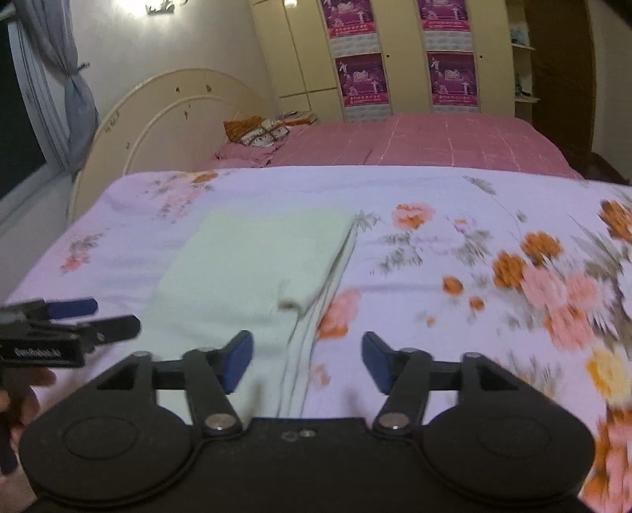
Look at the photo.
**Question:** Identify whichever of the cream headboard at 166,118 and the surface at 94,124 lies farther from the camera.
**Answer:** The cream headboard at 166,118

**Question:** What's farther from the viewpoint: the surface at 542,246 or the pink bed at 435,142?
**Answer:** The pink bed at 435,142

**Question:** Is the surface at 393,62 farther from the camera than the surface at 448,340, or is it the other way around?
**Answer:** The surface at 393,62

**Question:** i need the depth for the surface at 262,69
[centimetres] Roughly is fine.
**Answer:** Roughly 207 cm

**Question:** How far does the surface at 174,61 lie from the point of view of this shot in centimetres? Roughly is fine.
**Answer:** Roughly 125 cm

